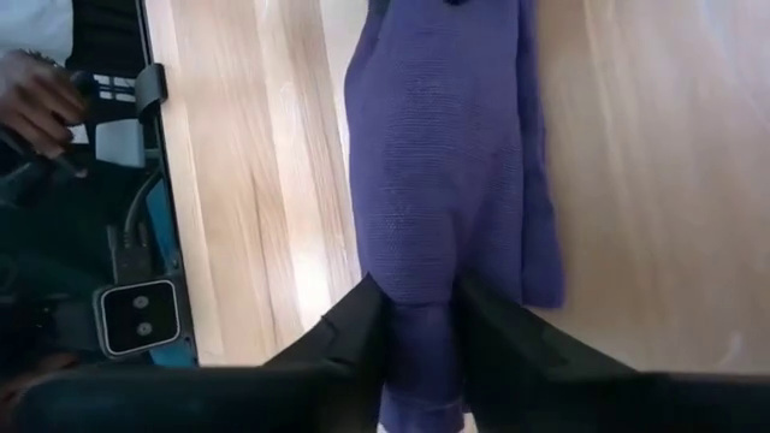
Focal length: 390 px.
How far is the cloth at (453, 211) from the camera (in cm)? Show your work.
Real size ≈ 5.0 cm
Endpoints: (355, 222), (550, 202)
Apparent size = √((550 − 355)² + (222 − 202)²) = 196 px
Distance from the camera = focal length × real size ÷ apparent size = 390 × 5.0 ÷ 196 = 9.9 cm
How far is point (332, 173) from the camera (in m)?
0.158
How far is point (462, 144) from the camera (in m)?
0.090
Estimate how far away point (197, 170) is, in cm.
24.1
